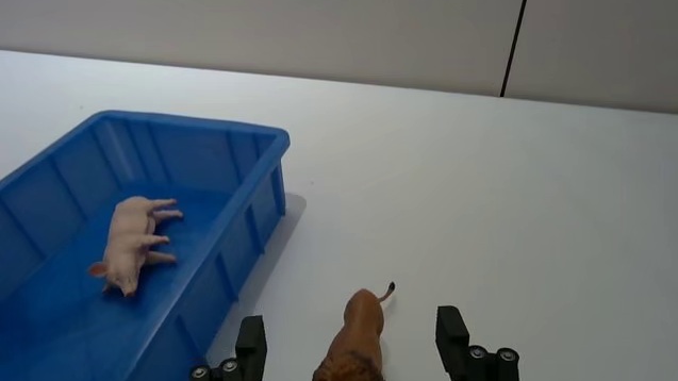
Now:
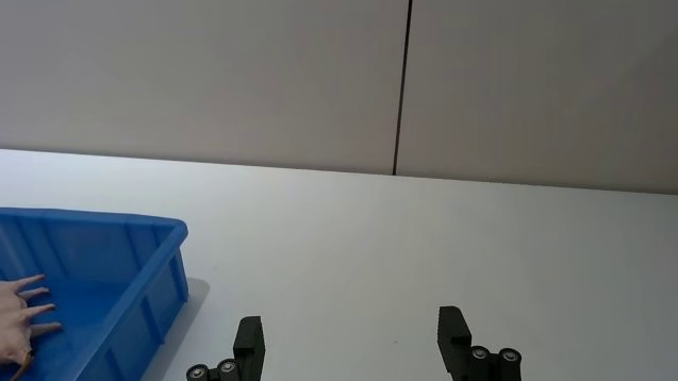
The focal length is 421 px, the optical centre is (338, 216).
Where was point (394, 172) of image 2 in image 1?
[502, 94]
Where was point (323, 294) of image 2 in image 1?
[424, 219]
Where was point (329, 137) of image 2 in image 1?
[433, 52]
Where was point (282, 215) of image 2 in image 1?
[379, 135]
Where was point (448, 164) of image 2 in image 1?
[570, 87]
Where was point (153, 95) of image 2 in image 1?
[248, 1]
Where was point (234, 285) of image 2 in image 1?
[331, 203]
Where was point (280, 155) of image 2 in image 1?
[377, 71]
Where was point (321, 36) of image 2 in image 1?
out of view
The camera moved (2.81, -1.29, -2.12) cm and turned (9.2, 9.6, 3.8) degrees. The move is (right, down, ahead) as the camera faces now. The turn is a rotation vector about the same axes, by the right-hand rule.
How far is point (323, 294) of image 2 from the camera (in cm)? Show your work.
Match in image 1: (424, 219)
Lens distortion: small
Without the rotation = (424, 219) rotated by (-9.2, -9.6, -3.8) degrees = (355, 283)
Shift in x = 355 - 323 = 32 px
Pixels from centre = 355 - 338 = 17 px
Depth = (focal length * move right - pixels from centre * move ahead) / shift = (421 * 2.81 - 17 * (-2.12)) / 32 = (1183.01 - (-36.04)) / 32 = 1219.05 / 32 = 38.1 cm
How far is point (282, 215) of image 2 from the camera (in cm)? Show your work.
Match in image 1: (379, 135)
Lens distortion: small
Without the rotation = (379, 135) rotated by (-9.2, -9.6, -3.8) degrees = (305, 204)
Shift in x = 305 - 282 = 23 px
Pixels from centre = 305 - 338 = -33 px
Depth = (focal length * move right - pixels from centre * move ahead) / shift = (421 * 2.81 - (-33) * (-2.12)) / 23 = (1183.01 - 69.96) / 23 = 1113.05 / 23 = 48.4 cm
